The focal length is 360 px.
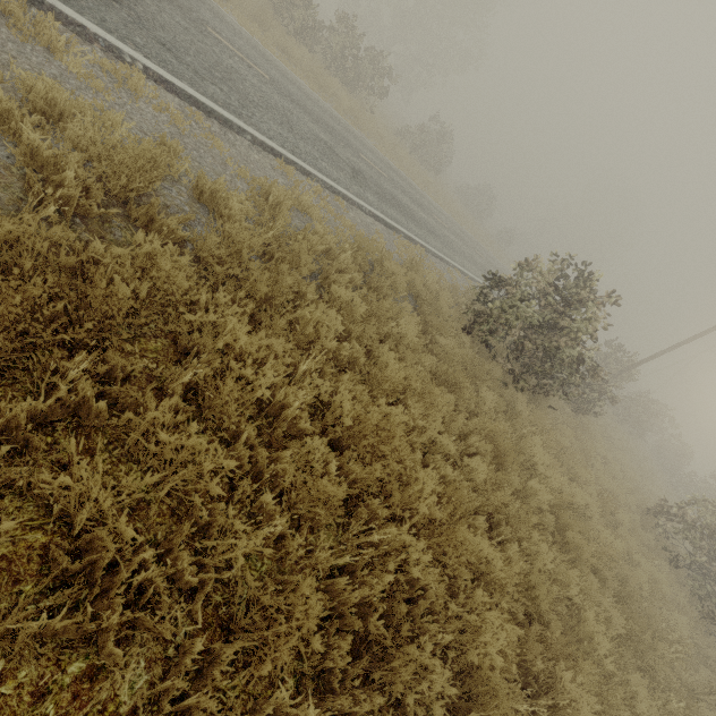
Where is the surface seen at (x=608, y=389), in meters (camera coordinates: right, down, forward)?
(10.76, 1.34, 15.52)

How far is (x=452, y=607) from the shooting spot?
11.5ft

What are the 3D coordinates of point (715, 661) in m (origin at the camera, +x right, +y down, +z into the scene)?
(8.55, 7.24, 8.64)

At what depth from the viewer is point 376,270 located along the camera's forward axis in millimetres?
7220

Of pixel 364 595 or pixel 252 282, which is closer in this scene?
pixel 364 595

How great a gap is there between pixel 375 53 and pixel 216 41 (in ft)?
55.0

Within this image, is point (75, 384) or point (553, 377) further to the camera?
point (553, 377)

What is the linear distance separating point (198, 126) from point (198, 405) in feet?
16.7

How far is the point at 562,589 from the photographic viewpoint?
5526 millimetres

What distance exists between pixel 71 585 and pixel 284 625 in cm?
124

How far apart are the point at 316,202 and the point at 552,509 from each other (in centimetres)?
809

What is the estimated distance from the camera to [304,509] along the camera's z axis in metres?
3.29

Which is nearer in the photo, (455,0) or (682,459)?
(682,459)

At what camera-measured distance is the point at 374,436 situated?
423cm

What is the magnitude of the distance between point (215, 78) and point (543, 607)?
10.4 m

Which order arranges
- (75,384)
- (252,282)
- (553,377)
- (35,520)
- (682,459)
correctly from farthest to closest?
(682,459) → (553,377) → (252,282) → (75,384) → (35,520)

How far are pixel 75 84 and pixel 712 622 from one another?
18.0 meters

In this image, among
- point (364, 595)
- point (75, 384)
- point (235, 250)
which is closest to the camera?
point (75, 384)

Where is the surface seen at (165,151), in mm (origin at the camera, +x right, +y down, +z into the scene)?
(-2458, -2648, 4654)

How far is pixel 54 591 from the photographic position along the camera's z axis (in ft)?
6.60

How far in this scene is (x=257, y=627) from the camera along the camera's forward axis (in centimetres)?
242

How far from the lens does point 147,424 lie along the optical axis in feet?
8.27

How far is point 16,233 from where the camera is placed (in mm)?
2340
